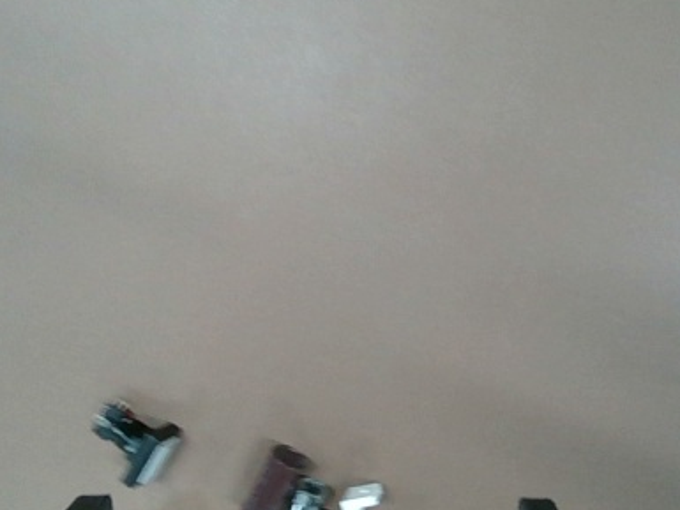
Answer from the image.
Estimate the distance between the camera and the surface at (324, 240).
51.0 cm.
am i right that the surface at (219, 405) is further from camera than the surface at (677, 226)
Yes.
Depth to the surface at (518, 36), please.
46.8 cm.
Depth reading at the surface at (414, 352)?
50.7 cm.
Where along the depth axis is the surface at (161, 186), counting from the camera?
52.8 cm.
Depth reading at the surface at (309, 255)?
51.3 cm.
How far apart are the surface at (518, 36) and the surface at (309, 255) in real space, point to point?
21.3 cm.
